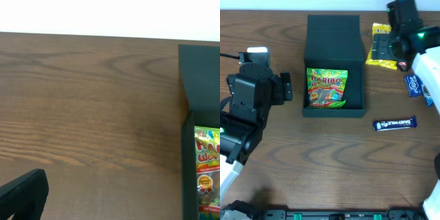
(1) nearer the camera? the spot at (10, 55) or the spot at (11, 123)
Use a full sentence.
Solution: Of the spot at (10, 55) and the spot at (11, 123), the shallower in depth is the spot at (11, 123).
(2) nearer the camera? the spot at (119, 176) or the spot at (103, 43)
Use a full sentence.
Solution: Of the spot at (119, 176) and the spot at (103, 43), the shallower in depth is the spot at (119, 176).
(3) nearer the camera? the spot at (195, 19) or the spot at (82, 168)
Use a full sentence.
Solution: Of the spot at (195, 19) and the spot at (82, 168), the shallower in depth is the spot at (82, 168).
